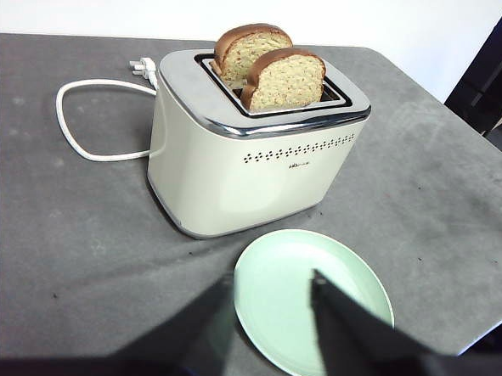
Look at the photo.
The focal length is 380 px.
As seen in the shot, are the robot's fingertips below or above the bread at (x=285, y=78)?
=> The robot's fingertips appear below the bread at (x=285, y=78) in the shot.
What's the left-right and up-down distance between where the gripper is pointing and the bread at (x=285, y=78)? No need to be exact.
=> 1 inch right and 2 inches up to line up with the bread at (x=285, y=78).
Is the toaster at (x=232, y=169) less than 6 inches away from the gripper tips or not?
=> No
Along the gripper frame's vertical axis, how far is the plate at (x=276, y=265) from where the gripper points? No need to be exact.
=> For the arm to point straight at the plate at (x=276, y=265), its up/down shift in gripper coordinates is 7 inches down.
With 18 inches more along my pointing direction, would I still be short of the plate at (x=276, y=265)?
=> No
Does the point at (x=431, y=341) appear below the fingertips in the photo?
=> Yes.
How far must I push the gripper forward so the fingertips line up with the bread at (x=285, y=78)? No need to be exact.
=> Approx. 13 inches.
